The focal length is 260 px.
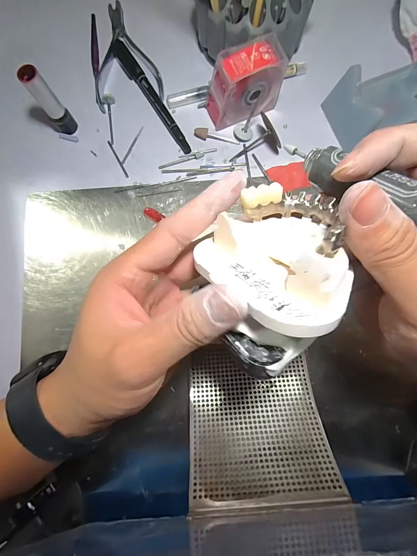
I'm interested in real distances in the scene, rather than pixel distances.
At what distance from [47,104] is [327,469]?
0.357 m

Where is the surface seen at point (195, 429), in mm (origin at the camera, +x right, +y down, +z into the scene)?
(-10, 115, 193)

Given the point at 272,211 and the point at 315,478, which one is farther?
the point at 315,478

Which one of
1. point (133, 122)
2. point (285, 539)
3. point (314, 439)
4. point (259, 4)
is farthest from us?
point (133, 122)

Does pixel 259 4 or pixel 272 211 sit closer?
pixel 272 211

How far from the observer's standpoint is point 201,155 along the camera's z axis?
25.0cm

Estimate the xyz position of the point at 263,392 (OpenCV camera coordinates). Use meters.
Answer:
(0.044, 0.092, 0.206)

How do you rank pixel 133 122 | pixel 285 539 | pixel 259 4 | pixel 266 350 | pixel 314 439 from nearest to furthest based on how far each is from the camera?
pixel 266 350 < pixel 285 539 < pixel 314 439 < pixel 259 4 < pixel 133 122

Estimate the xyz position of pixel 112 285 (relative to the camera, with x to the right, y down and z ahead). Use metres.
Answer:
(-0.050, 0.004, 0.134)

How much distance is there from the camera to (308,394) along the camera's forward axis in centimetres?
20.4

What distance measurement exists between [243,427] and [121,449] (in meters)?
0.110

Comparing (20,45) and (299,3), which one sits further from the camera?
(20,45)

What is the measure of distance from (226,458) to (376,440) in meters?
0.131

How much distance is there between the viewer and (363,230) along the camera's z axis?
10.1cm

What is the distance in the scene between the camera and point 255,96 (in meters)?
0.230

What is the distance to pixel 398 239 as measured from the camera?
0.101m

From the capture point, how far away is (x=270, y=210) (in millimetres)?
136

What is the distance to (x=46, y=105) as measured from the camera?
22.3 centimetres

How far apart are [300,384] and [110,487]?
0.178m

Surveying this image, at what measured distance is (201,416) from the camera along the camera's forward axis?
0.653ft

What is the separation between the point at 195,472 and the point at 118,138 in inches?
11.59

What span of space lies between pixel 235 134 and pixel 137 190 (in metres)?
0.110

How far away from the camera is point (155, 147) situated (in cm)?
25.3
